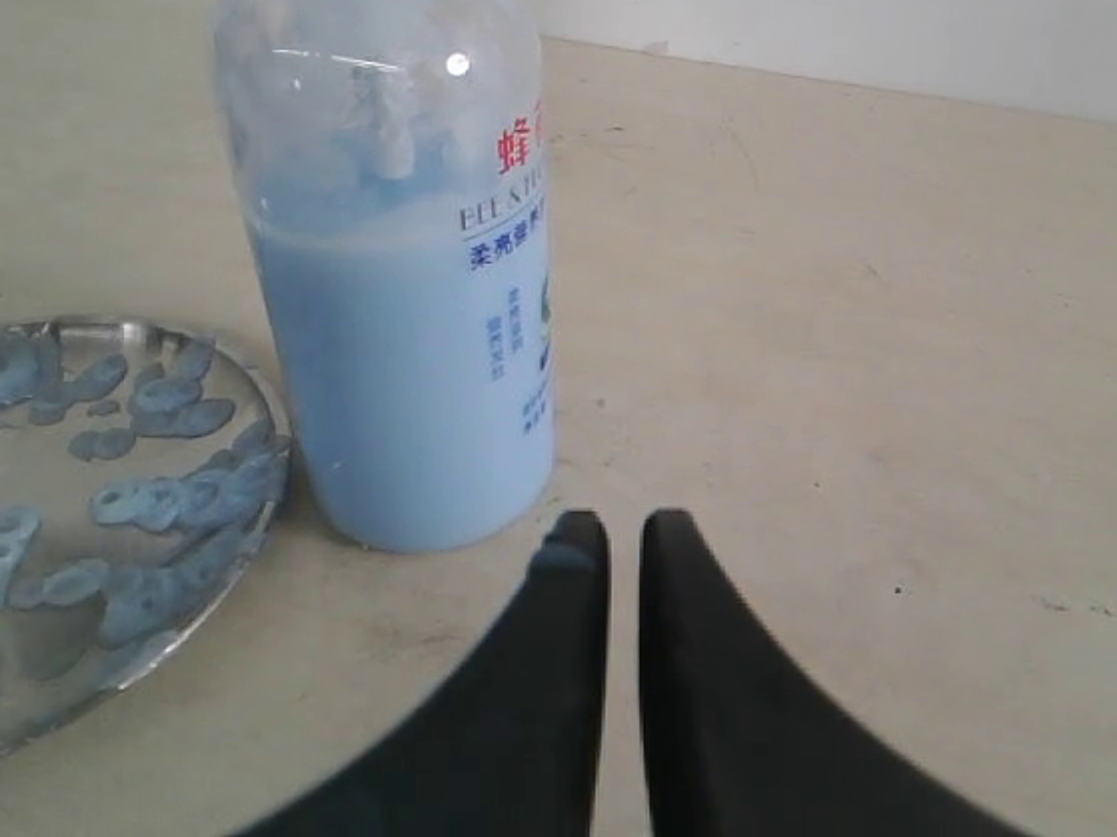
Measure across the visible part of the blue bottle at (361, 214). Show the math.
Actual size ~ 8.0 cm
Edge pixels: (247, 222), (548, 203)
Size in pixels = sqrt((548 - 247)**2 + (222 - 203)**2) = 302 px
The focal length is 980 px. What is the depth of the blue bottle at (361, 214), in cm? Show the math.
Depth = focal length * actual size / size in pixels = 980 * 8.0 / 302 = 26.0 cm
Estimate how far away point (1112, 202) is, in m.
0.501
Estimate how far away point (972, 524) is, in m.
0.328
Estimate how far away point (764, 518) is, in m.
0.330
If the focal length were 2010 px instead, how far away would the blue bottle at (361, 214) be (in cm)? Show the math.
Depth = focal length * actual size / size in pixels = 2010 * 8.0 / 302 = 53.2 cm
